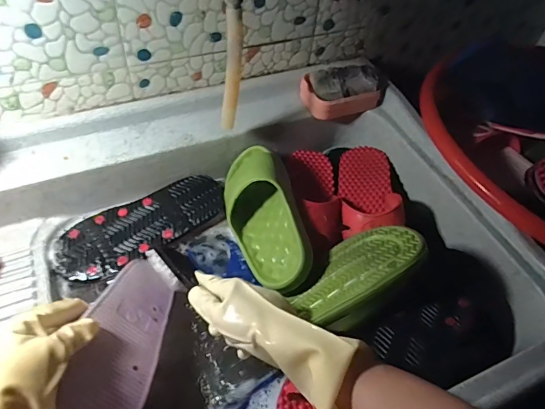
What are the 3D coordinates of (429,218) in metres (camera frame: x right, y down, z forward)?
(0.244, 0.021, 0.656)

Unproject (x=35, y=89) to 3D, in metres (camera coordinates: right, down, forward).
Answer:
(-0.313, -0.151, 0.556)

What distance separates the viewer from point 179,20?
571 mm

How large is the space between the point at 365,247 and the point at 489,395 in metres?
0.21

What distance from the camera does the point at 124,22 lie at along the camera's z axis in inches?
21.36

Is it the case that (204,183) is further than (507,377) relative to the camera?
Yes

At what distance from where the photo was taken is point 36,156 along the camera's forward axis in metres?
0.58

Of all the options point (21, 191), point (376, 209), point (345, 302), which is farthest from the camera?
point (376, 209)

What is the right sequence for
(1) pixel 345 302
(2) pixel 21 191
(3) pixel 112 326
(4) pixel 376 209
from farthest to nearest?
(4) pixel 376 209
(2) pixel 21 191
(1) pixel 345 302
(3) pixel 112 326

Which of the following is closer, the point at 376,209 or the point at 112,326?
the point at 112,326

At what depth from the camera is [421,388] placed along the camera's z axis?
14.37 inches

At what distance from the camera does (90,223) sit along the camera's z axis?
60.0 centimetres

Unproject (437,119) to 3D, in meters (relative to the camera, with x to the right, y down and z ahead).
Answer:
(0.249, -0.127, 0.643)

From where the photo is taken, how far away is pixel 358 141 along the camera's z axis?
0.73 m

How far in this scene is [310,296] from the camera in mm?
533

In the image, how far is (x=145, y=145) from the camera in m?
0.61

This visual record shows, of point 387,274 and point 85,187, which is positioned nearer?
point 387,274

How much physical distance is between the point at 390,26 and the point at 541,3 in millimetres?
349

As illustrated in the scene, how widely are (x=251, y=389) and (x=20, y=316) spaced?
0.26 metres

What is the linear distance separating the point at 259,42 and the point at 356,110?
0.18 metres

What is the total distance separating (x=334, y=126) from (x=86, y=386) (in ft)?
1.78

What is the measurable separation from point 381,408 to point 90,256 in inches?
16.73

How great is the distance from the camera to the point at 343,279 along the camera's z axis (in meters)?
0.52
